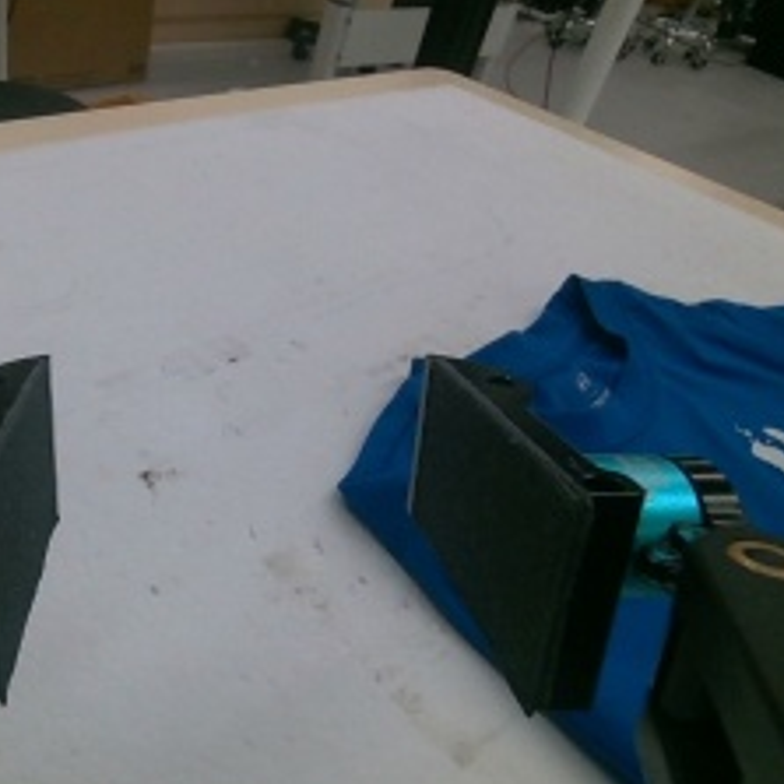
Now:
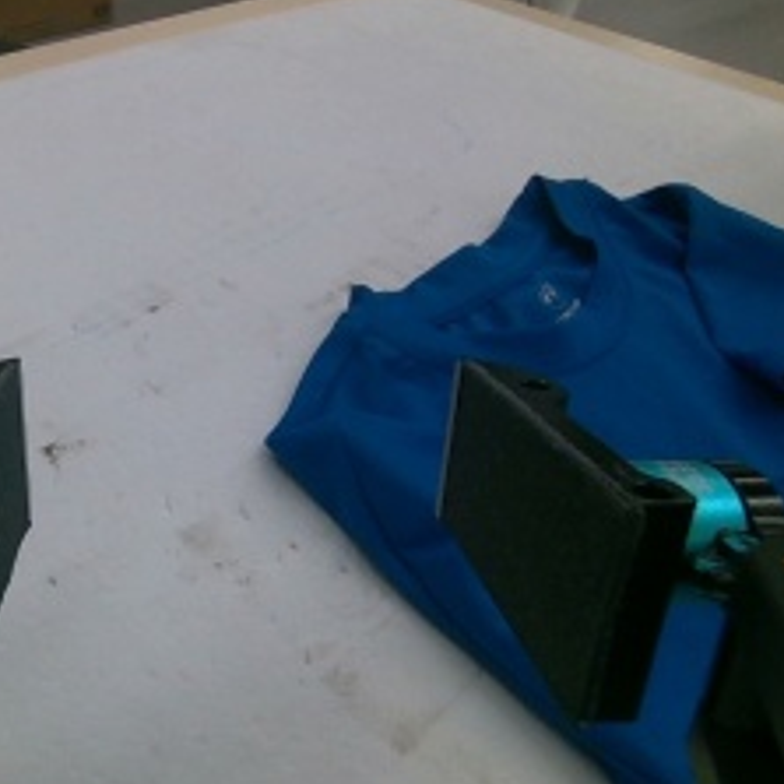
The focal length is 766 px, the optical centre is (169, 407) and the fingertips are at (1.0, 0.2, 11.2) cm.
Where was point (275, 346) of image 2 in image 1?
[343, 404]
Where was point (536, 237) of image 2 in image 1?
[571, 330]
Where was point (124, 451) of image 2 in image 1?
[212, 483]
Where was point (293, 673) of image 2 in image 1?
[365, 689]
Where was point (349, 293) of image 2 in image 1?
[409, 365]
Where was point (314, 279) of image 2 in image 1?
[375, 348]
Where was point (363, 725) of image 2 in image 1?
[428, 739]
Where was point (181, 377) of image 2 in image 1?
[259, 423]
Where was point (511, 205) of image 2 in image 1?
[550, 299]
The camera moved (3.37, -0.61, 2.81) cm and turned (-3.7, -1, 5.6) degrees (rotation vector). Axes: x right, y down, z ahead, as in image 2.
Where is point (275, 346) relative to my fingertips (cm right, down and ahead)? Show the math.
In image 1: (343, 404)
Lens distortion: small
Without the rotation = (343, 404) rotated by (3.7, 1, -5.6) degrees = (354, 337)
Disparity in x = 354 − 275 = 79 px
Pixels from centre = 354 − 169 = 185 px
Depth = (focal length × move right − pixels from centre × move ahead) / disparity = (766 × 3.37 − 185 × 2.81) / 79 = (2581.42 − 519.85) / 79 = 2061.57 / 79 = 26.1 cm
Right of the camera = (x − centre x) × depth / focal length = (275 − 169) × 26.1 / 766 = 3.6 cm
Down from the camera = (y − centre y) × depth / focal length = (346 − 407) × 26.1 / 766 = -2.1 cm
Offset = (right, down, depth) − fingertips = (3.6, -2.1, 26.1) − (1.0, 0.2, 11.2) = (2.6, -2.3, 14.9) cm
Between the fingers? no
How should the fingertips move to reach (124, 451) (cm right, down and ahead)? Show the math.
In image 1: (212, 483)
Lens distortion: small
Without the rotation = (212, 483) rotated by (3.7, 1, -5.6) degrees = (230, 428)
Disparity in x = 230 − 124 = 106 px
Pixels from centre = 230 − 169 = 61 px
Depth = (focal length × move right − pixels from centre × move ahead) / disparity = (766 × 3.37 − 61 × 2.81) / 106 = (2581.42 − 171.41) / 106 = 2410.01 / 106 = 22.7 cm
Right of the camera = (x − centre x) × depth / focal length = (124 − 169) × 22.7 / 766 = -1.3 cm
Down from the camera = (y − centre y) × depth / focal length = (451 − 407) × 22.7 / 766 = 1.3 cm
Offset = (right, down, depth) − fingertips = (-1.3, 1.3, 22.7) − (1.0, 0.2, 11.2) = (-2.3, 1.1, 11.5) cm
Between the fingers? no
